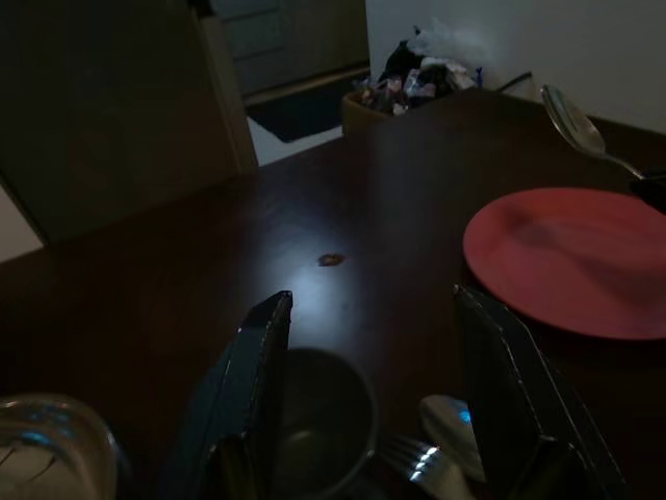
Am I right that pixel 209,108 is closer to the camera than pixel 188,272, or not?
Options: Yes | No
No
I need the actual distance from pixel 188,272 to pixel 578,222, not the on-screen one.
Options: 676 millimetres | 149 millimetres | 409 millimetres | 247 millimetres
409 millimetres
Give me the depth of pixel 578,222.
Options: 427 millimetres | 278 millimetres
427 millimetres
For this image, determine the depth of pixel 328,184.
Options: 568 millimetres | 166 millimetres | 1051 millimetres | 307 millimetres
568 millimetres
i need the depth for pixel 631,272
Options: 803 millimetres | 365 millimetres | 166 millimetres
365 millimetres
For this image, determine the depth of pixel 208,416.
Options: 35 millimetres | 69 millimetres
69 millimetres
